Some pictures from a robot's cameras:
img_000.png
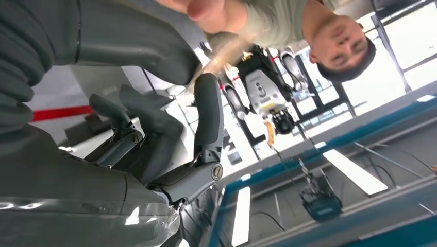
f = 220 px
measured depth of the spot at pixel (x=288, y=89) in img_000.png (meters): 1.8
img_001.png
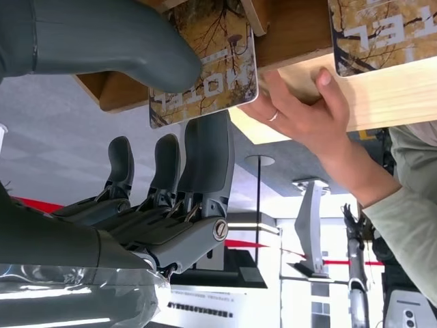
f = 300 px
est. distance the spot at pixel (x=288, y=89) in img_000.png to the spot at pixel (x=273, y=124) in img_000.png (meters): 0.3
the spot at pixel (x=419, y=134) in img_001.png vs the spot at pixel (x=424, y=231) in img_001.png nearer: spot at pixel (x=424, y=231) in img_001.png
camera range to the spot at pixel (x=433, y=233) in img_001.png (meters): 0.5
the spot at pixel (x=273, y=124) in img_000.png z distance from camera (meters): 1.9
